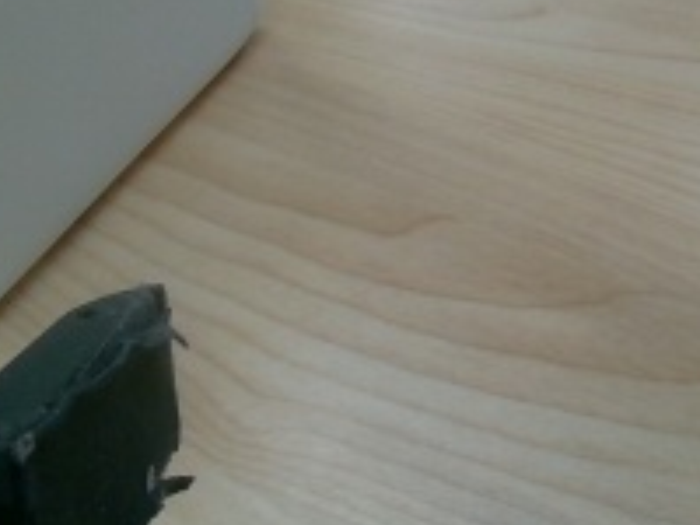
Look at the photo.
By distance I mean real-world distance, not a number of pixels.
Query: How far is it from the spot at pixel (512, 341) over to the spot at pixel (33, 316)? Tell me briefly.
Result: About 4.7 inches.
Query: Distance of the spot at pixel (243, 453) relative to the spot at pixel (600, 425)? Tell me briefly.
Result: Roughly 3.0 inches in a straight line.
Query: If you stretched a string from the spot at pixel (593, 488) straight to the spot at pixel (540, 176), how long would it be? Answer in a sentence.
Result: The distance is about 3.5 inches.
